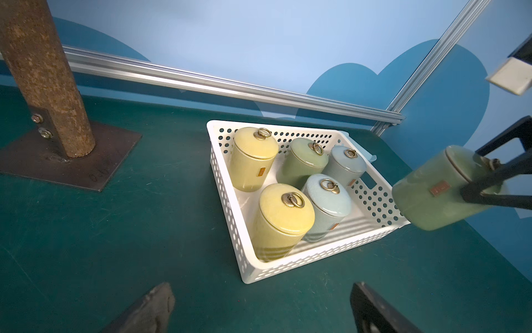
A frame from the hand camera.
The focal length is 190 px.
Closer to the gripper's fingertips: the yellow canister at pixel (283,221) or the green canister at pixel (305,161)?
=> yellow canister
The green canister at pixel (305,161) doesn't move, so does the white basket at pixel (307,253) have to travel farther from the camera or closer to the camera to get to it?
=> farther
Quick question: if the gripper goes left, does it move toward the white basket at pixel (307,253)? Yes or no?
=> no
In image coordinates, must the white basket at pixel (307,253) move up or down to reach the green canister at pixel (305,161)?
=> up
